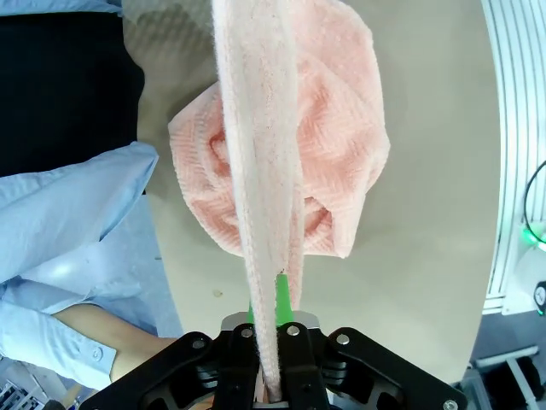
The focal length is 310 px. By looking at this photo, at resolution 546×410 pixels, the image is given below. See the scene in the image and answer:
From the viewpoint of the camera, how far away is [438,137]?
396 mm

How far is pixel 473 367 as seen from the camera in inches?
54.00

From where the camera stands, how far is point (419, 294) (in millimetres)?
471

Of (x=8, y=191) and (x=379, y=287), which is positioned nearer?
(x=8, y=191)

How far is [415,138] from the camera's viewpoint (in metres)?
0.405

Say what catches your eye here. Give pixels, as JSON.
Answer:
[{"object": "towel", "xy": [257, 196]}]

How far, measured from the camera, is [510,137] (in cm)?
49.0

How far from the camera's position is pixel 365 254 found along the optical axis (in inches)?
18.51

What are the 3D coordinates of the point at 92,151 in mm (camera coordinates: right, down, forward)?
(-269, -88, 404)

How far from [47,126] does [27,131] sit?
0.031 m

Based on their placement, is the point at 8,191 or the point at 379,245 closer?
the point at 8,191

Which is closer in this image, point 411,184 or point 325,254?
point 411,184

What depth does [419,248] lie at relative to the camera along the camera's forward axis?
450 millimetres

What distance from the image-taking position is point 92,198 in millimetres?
365

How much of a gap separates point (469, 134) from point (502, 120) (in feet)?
0.702

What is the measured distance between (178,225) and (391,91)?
1.325 ft

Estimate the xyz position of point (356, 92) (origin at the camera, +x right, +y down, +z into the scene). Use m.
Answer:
(0.104, -0.146, 0.356)

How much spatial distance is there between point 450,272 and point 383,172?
0.208 meters
